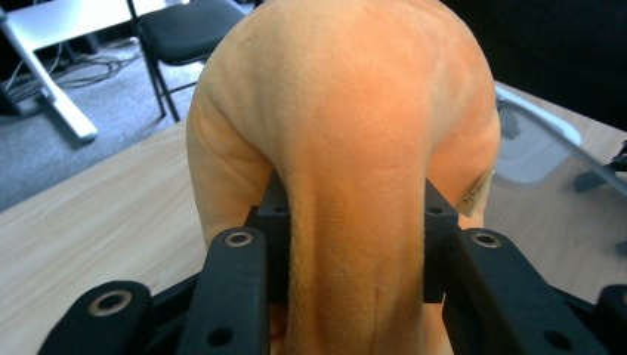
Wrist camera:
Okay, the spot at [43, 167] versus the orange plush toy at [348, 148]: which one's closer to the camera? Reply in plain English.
The spot at [43, 167] and the orange plush toy at [348, 148] differ in depth, and the closer of them is the orange plush toy at [348, 148].
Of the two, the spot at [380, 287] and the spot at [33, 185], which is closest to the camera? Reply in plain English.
For the spot at [380, 287] versus the spot at [33, 185], closer to the camera is the spot at [380, 287].
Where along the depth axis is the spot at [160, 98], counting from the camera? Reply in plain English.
Looking through the camera, the spot at [160, 98] is about 140.8 centimetres away.
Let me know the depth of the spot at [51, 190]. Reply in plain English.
The spot at [51, 190] is at a depth of 37.6 centimetres.
